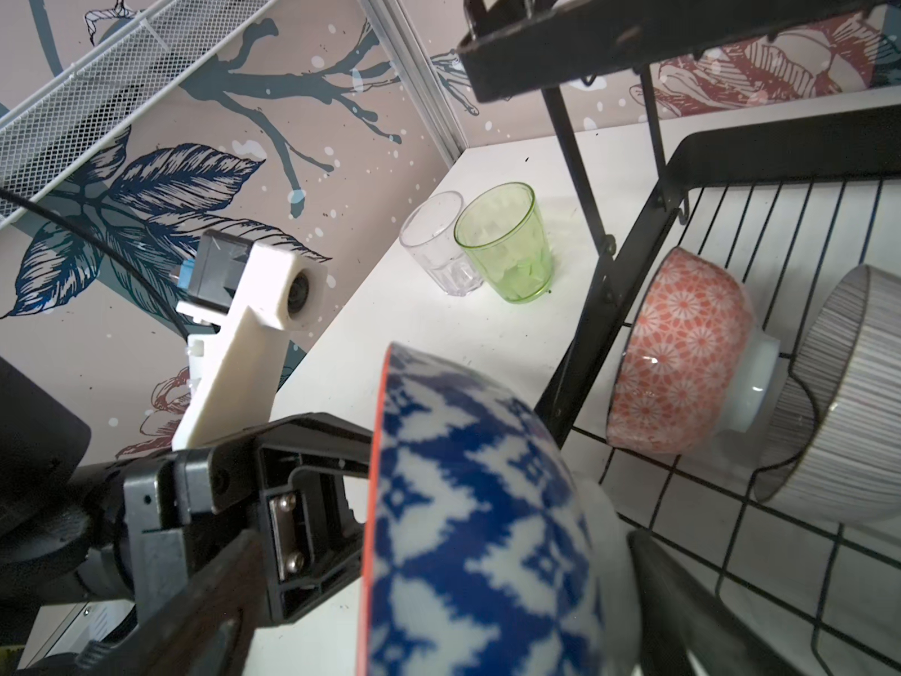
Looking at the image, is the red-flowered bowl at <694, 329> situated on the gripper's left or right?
right
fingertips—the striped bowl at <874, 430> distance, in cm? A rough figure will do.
about 16 centimetres
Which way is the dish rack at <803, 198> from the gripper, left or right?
right
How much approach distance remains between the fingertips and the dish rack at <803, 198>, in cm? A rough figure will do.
about 23 centimetres
